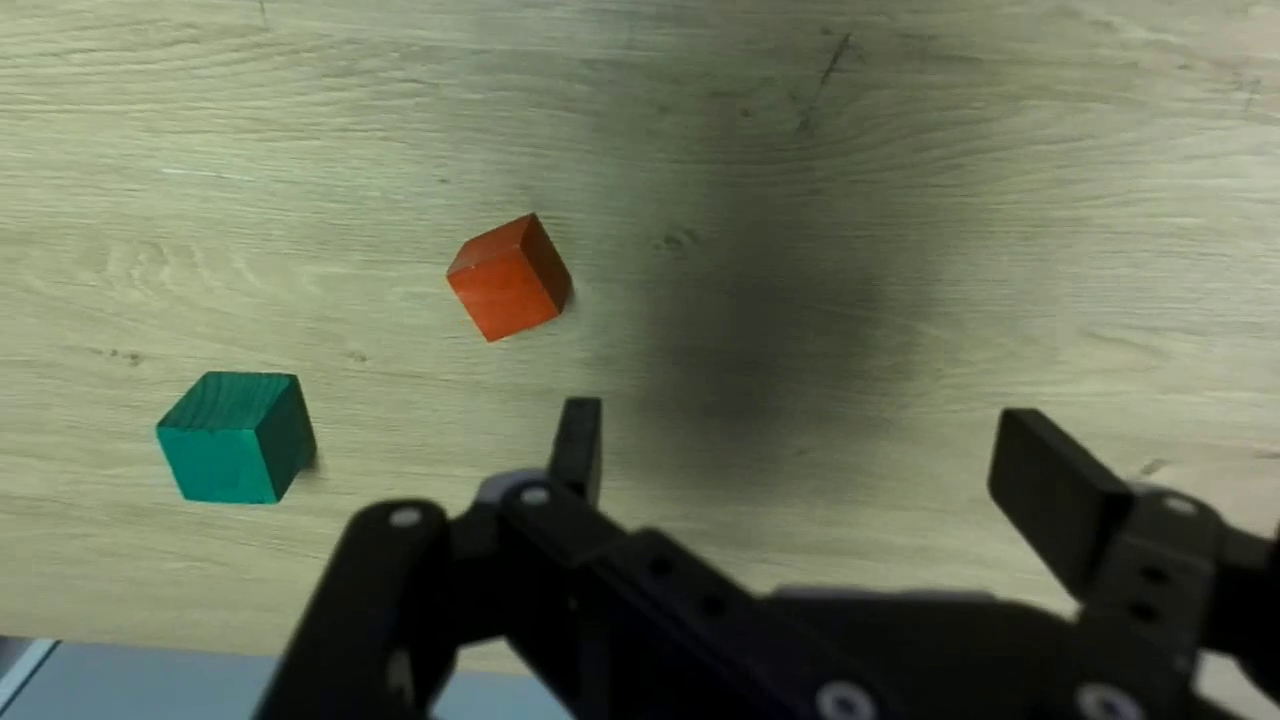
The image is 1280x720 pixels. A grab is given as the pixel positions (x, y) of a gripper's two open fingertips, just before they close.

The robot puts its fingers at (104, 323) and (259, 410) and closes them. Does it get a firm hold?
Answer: No

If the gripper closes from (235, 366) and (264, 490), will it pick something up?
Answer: Yes

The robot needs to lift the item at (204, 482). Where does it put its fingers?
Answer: [[170, 392], [314, 471]]

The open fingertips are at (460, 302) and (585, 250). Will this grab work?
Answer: Yes

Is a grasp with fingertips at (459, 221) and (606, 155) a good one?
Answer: No

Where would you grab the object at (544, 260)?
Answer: [[441, 296], [578, 210]]

